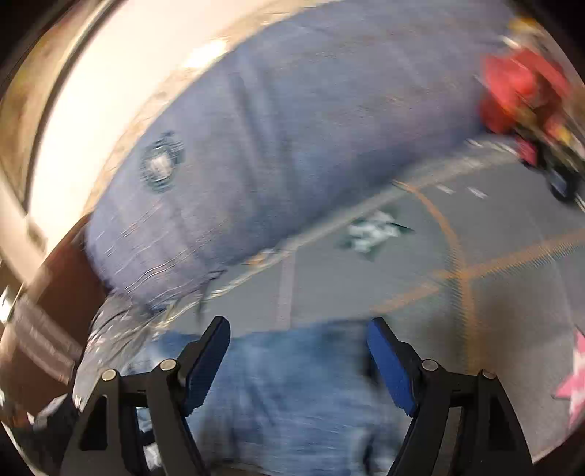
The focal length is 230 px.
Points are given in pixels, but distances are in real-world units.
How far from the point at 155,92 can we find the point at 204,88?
1.300 feet

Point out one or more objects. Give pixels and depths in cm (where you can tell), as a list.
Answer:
- grey bedsheet (493, 227)
- jeans (292, 385): 19.8 cm
- big blue striped pillow (292, 128): 37.4 cm

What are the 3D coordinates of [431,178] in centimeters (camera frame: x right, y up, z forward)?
(21.6, 12.4, 29.5)

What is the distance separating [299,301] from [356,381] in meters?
0.14

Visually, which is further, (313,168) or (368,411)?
(313,168)

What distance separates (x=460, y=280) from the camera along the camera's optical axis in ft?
0.56

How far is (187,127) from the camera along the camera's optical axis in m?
0.40

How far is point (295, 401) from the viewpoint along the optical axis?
0.19m

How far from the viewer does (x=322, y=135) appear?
0.37 m

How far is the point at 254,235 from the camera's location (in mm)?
492

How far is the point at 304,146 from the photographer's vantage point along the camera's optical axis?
15.21 inches

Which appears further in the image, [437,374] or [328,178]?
[328,178]

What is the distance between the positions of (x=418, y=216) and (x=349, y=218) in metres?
0.12

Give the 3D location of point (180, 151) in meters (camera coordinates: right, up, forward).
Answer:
(-0.266, 0.243, 0.427)

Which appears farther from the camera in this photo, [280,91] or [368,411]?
[280,91]

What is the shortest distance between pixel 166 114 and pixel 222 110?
6.51 inches

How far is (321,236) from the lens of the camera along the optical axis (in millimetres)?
371

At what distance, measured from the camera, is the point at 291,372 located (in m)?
0.21
